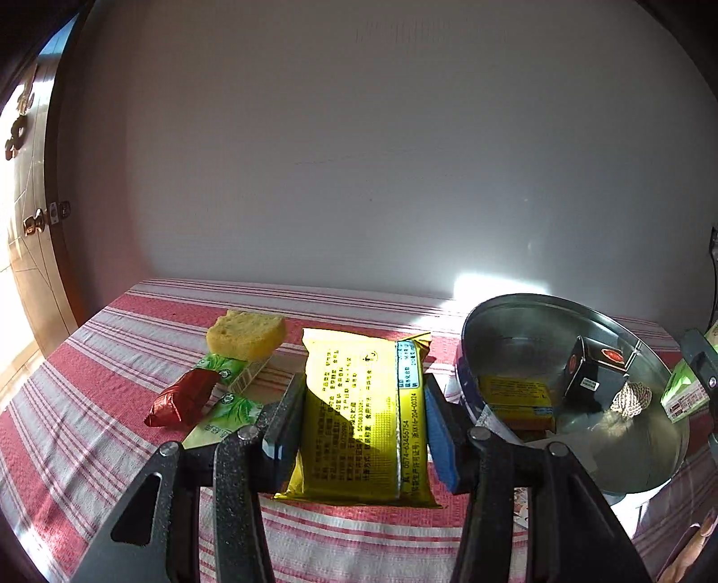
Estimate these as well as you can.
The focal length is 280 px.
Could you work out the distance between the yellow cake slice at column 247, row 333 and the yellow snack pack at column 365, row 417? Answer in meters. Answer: 0.156
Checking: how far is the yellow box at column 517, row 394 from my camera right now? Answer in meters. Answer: 0.197
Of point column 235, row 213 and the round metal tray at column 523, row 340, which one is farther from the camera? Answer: point column 235, row 213
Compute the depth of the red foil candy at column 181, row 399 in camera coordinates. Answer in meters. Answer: 0.161
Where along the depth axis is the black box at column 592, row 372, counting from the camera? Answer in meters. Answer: 0.188
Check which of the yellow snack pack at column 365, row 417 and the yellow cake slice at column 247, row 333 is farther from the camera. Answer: yellow cake slice
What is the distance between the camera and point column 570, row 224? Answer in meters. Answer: 0.322
